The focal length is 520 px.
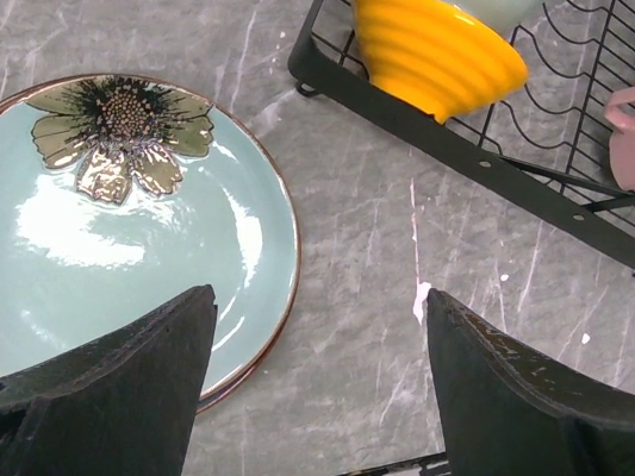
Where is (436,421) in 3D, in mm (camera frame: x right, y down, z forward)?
(94, 145, 400)

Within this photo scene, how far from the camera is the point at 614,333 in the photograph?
468 mm

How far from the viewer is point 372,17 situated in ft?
1.007

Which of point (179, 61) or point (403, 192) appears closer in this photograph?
point (179, 61)

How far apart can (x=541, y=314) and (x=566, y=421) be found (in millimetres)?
421

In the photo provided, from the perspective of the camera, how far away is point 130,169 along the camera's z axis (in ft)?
1.036

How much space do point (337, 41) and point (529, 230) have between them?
0.748 feet

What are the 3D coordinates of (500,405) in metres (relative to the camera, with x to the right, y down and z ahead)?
(0.029, 0.027, 0.080)

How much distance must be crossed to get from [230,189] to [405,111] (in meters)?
0.124

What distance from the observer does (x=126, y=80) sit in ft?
0.993

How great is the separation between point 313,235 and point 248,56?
135 mm

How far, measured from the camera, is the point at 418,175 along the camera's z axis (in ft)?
1.336

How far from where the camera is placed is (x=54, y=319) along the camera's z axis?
0.975ft

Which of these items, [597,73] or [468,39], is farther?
[597,73]

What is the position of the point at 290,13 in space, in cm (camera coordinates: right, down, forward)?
(-2.0, -16.5, 37.8)

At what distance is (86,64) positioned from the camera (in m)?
0.331

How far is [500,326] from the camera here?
0.426 meters

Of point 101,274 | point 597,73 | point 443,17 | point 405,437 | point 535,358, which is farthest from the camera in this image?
point 597,73

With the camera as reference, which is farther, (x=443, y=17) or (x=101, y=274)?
(x=101, y=274)

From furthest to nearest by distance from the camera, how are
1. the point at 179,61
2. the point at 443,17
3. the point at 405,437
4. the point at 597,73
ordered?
the point at 597,73
the point at 405,437
the point at 179,61
the point at 443,17

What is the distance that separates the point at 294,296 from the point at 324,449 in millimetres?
121

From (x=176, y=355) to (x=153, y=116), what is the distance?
0.764 feet

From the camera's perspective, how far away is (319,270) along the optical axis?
1.230 feet
